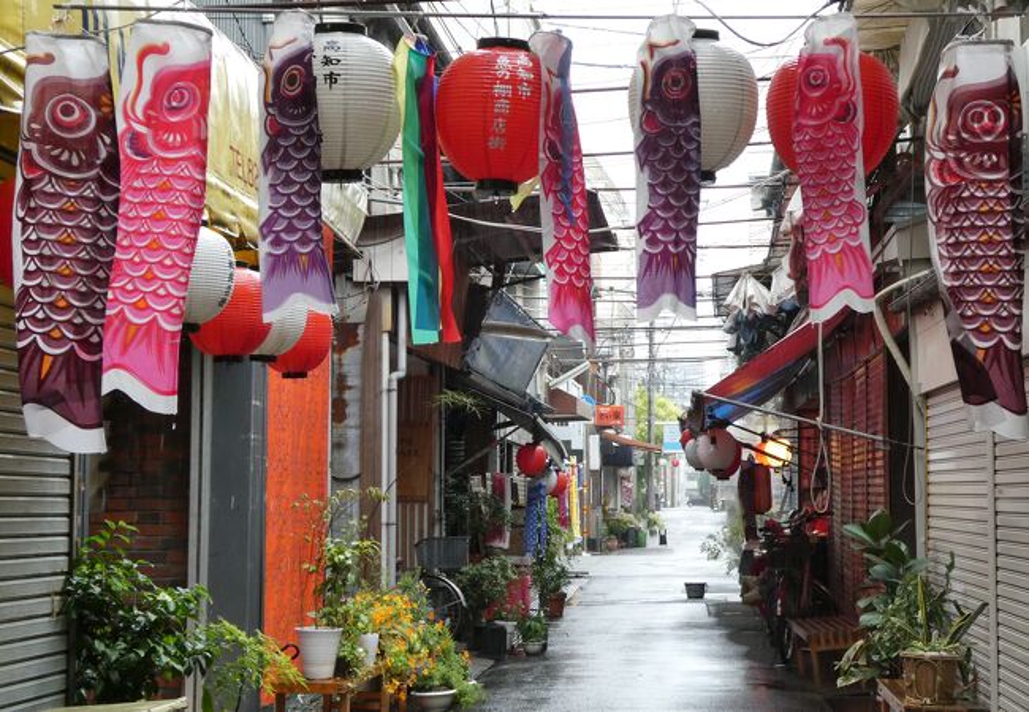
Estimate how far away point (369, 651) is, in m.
12.54
